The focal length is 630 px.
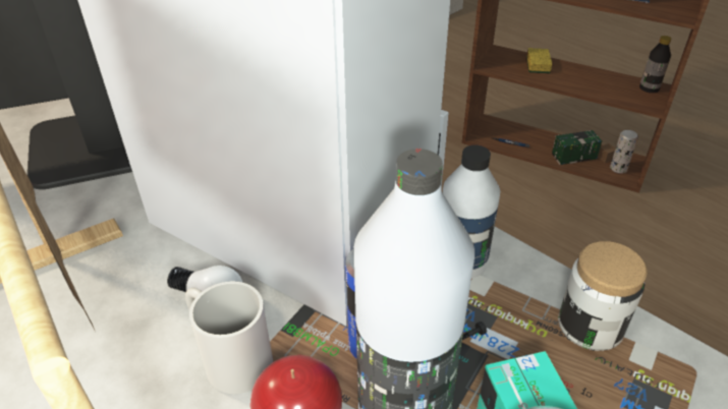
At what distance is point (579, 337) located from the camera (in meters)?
0.657

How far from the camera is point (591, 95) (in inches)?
71.19

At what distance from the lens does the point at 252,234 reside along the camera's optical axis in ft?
2.292

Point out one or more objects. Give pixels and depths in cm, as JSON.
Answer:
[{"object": "bottle", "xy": [410, 311], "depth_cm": 43.8}, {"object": "jar", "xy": [602, 295], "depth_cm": 61.3}, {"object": "mug", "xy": [235, 350], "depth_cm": 58.9}]

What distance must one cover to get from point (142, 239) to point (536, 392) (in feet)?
1.702

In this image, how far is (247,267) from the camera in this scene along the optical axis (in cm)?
74.6

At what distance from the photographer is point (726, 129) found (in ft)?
7.082

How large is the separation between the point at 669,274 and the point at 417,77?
1.329 meters

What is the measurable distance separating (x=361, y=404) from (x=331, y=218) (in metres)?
0.172

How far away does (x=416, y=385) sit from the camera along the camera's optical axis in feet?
1.632

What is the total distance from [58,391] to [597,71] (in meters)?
1.953

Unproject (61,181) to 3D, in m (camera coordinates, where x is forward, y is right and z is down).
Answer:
(0.882, -0.415, -0.031)

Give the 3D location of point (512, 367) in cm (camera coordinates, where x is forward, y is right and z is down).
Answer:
(55.8, 13.3, 14.6)

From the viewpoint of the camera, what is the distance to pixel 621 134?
6.203 feet

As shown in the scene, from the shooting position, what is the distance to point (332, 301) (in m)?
0.683
